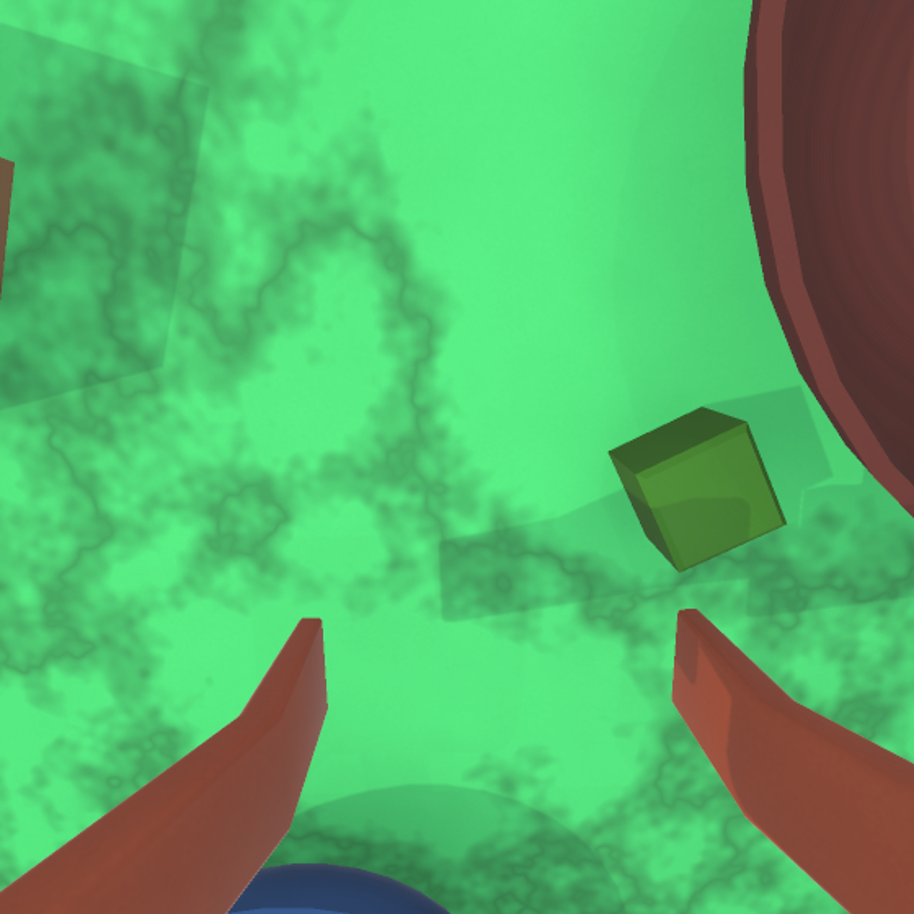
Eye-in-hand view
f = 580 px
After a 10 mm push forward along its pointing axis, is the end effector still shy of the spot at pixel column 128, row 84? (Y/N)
Y
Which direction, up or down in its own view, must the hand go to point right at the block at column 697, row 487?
up
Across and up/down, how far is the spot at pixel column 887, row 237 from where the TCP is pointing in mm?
right: 80 mm and up: 82 mm
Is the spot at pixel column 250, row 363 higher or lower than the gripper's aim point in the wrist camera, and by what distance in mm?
up: 56 mm
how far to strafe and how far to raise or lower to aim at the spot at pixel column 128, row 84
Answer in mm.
left: 73 mm and up: 111 mm
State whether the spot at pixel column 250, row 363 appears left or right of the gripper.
left
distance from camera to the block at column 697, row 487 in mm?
111 mm
